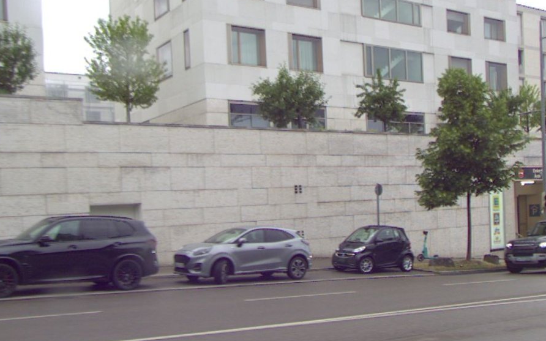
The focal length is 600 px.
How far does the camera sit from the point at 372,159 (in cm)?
2963

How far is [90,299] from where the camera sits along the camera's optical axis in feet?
39.2

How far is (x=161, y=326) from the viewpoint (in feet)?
28.3

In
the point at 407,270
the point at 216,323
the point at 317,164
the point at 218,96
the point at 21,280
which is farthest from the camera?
the point at 218,96

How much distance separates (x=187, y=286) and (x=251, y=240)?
2.85 metres

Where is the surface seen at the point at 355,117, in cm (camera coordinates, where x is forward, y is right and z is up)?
(3584, 475, 293)

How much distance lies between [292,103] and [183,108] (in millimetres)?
6657

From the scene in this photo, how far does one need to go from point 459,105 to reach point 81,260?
15386 millimetres

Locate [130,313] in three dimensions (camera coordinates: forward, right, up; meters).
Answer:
(9.87, -2.41, -2.31)

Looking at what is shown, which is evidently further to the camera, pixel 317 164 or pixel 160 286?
pixel 317 164

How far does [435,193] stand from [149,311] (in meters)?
14.7

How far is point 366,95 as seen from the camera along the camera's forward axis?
31495mm

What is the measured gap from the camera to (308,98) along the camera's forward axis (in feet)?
91.2

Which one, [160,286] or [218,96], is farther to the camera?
[218,96]

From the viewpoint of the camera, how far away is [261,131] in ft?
85.0

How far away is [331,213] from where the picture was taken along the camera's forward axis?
27960 millimetres

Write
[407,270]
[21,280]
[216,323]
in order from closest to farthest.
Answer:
[216,323] → [21,280] → [407,270]

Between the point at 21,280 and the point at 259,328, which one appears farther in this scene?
the point at 21,280

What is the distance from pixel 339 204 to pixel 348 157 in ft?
7.19

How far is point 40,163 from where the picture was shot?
67.2 ft

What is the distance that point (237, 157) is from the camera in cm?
2514

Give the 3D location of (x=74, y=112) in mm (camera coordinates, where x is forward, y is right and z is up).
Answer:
(21290, -7073, 1966)

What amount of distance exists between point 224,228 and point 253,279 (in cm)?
840
